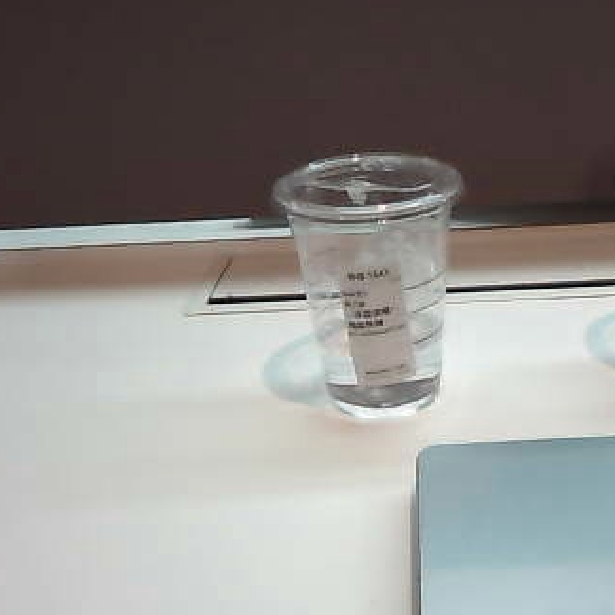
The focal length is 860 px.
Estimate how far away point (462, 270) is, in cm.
65.6
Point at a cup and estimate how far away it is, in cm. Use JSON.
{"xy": [369, 215], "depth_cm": 40.4}
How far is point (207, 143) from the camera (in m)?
0.698
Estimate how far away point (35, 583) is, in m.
0.366
